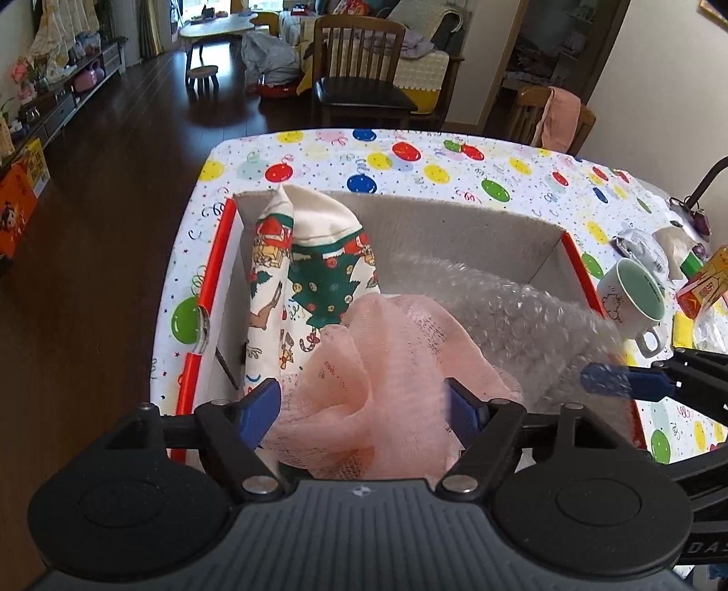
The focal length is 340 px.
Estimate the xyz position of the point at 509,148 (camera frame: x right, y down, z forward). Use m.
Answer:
(0.275, -0.288, 0.541)

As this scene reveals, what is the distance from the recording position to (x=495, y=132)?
2.11m

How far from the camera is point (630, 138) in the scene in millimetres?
809

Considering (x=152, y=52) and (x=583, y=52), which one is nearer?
(x=583, y=52)

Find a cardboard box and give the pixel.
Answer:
(455, 232)

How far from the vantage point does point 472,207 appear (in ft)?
0.79

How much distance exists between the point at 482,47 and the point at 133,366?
236.4 centimetres

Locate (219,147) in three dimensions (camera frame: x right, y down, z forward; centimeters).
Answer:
(-20.3, -22.4, 42.3)

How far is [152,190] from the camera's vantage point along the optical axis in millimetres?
1399

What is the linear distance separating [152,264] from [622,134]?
72.42 inches

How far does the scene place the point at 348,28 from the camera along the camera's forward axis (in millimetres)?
1205

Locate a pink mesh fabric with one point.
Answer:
(378, 373)

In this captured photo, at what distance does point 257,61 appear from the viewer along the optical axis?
5.700 feet

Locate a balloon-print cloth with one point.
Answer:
(410,159)

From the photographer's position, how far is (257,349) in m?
0.17

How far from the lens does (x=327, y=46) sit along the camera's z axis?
4.241 feet

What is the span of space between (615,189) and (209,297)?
0.79m

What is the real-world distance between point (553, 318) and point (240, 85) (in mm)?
2887

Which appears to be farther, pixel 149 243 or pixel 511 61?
pixel 511 61

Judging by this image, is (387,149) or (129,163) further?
(129,163)
